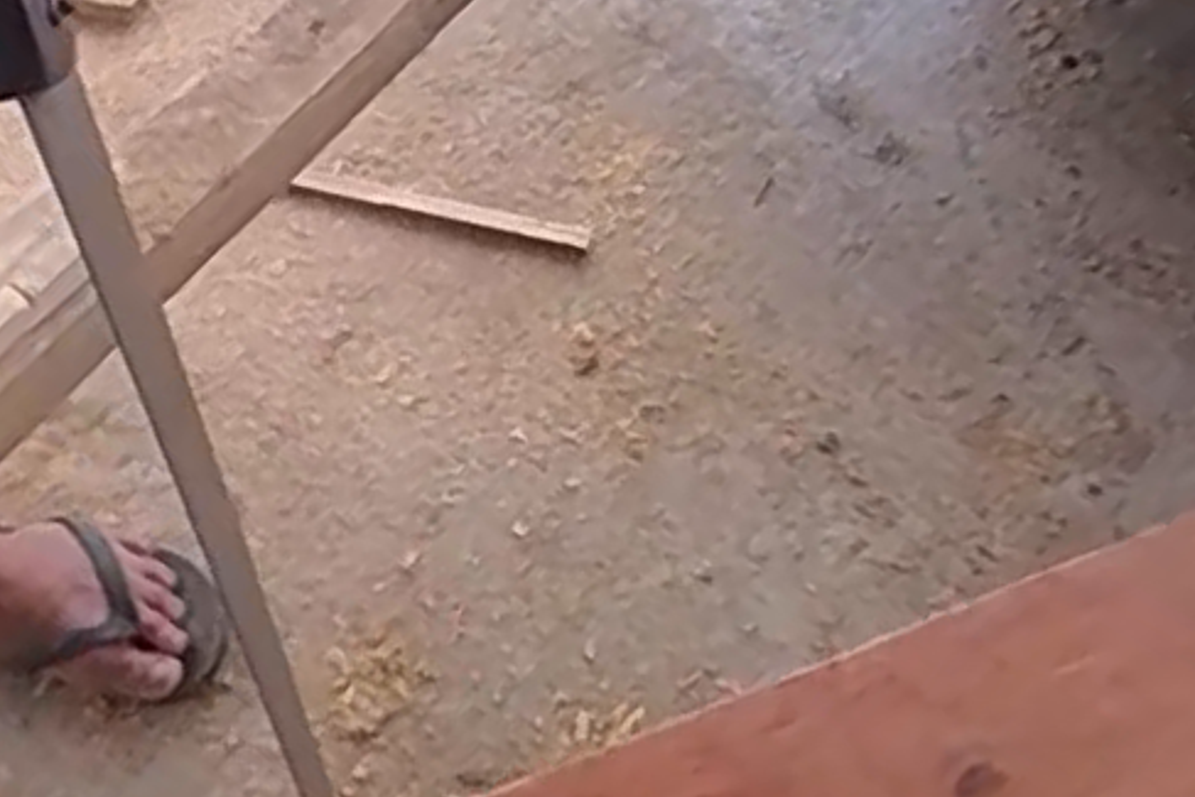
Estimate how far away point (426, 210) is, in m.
1.220
